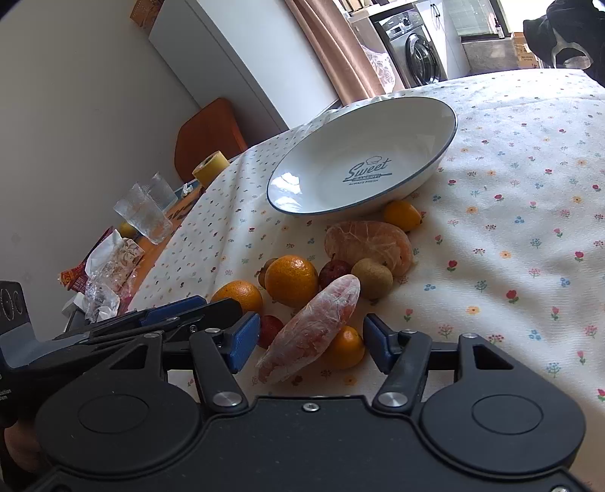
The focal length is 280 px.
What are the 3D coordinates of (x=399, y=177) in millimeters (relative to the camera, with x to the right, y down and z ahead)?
(82, -67, 246)

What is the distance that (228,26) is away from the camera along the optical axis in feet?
2.457

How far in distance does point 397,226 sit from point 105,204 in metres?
1.359

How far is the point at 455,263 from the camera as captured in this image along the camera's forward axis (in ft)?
0.536

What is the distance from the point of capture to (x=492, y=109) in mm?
252

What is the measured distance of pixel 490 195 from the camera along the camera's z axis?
182mm

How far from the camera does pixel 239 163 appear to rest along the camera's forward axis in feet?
1.820

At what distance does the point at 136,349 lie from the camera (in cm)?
7.5

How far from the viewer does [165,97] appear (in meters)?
1.129

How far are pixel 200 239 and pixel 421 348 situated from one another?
38.0cm

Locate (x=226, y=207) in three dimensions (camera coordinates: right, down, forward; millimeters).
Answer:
(-134, -68, 433)

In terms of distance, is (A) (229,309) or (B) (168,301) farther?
(B) (168,301)

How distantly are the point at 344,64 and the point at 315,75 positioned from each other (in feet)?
0.449

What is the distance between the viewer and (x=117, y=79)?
3.082 feet

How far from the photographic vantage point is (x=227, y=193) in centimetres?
47.3

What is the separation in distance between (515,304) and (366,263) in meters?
0.096

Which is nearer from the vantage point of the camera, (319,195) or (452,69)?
(319,195)

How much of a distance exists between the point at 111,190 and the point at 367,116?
49.77 inches

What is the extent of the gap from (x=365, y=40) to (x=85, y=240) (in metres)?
1.761

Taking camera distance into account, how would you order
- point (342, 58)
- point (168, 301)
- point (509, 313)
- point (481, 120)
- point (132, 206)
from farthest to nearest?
point (342, 58), point (132, 206), point (168, 301), point (481, 120), point (509, 313)

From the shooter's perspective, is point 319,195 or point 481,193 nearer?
point 481,193

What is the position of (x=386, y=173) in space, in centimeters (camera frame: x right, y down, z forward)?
(7.3, -7.5, 26.1)

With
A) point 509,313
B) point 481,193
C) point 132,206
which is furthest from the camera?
point 132,206
